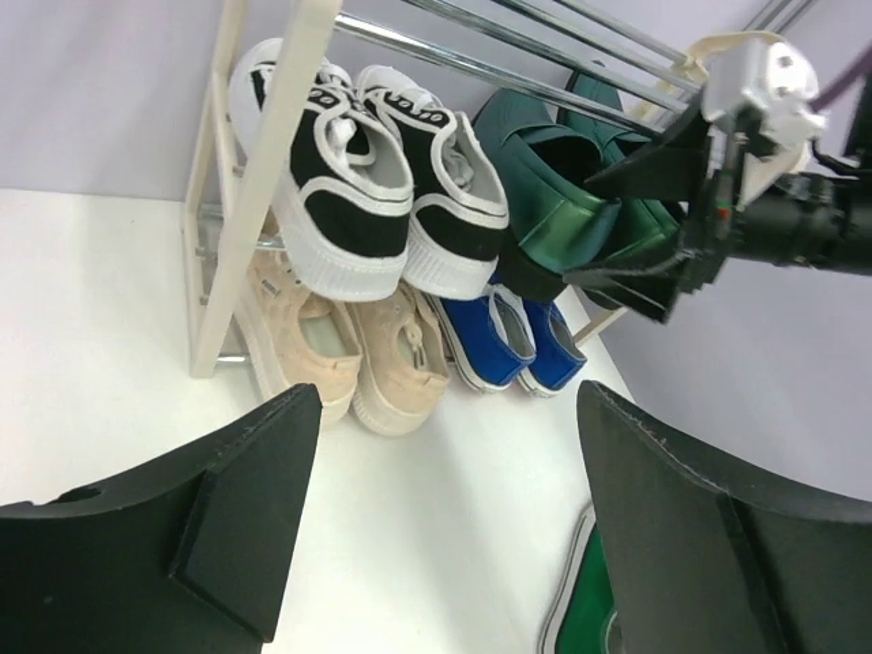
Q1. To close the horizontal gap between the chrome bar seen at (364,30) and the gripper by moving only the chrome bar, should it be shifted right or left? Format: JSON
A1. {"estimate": "right"}

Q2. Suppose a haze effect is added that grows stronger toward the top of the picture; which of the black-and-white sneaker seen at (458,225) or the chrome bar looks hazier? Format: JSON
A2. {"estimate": "the chrome bar"}

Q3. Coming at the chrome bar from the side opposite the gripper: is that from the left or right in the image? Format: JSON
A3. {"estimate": "left"}

